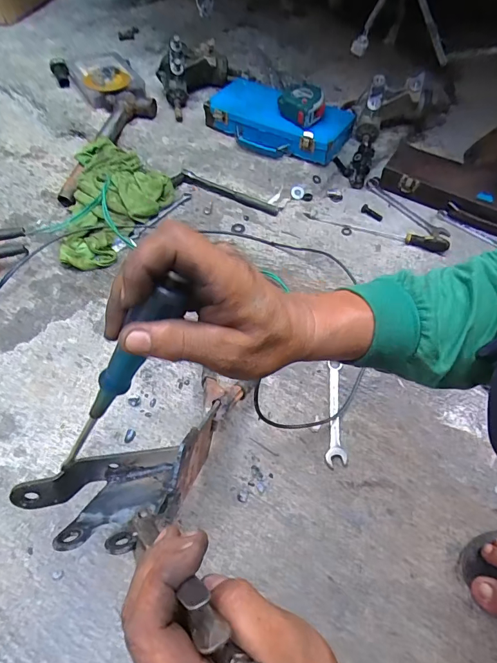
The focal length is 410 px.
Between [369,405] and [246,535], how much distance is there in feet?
0.79

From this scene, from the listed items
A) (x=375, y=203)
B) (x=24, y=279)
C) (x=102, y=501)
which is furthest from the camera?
(x=375, y=203)

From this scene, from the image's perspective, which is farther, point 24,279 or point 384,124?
point 384,124

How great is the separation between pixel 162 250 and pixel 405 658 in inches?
19.06

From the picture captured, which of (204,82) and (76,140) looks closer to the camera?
(76,140)

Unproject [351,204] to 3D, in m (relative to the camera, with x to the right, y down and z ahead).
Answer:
(0.212, -0.262, 0.844)

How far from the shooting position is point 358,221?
0.81 metres

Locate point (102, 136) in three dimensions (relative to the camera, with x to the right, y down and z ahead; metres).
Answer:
(-0.324, -0.435, 0.909)

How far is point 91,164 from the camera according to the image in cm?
85.0

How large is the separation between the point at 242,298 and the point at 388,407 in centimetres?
43.2

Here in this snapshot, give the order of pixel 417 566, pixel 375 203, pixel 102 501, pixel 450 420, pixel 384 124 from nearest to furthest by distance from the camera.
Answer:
pixel 102 501, pixel 417 566, pixel 450 420, pixel 375 203, pixel 384 124

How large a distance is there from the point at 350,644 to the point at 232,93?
1088 millimetres

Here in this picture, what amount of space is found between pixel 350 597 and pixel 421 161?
0.80 m

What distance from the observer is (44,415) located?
22.74 inches

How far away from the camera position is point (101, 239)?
0.74 metres

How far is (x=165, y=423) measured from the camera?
22.32 inches

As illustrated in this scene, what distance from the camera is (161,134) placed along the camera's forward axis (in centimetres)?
97.1

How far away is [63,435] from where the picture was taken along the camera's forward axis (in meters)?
0.56

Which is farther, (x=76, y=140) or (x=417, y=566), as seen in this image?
(x=76, y=140)

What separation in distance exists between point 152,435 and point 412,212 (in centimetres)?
66.3

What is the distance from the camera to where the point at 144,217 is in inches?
31.49

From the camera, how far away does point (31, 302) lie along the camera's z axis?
27.72 inches

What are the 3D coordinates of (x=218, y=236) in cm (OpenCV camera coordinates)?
(-5.8, -18.5, 79.8)
